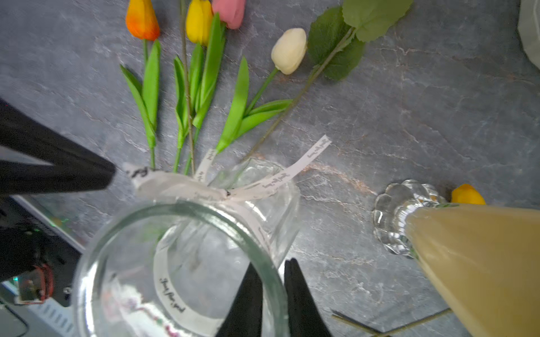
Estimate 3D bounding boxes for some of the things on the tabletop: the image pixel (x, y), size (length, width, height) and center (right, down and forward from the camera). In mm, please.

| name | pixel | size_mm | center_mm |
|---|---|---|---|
| green leaf stem | [215, 50] | [122, 19, 31] | [-74, -108, 235] |
| green leaf stem | [197, 62] | [70, 16, 24] | [-93, -105, 240] |
| green leaf stem | [232, 125] | [106, 22, 25] | [-41, -69, 238] |
| green leaf stem | [150, 90] | [98, 22, 22] | [-154, -100, 246] |

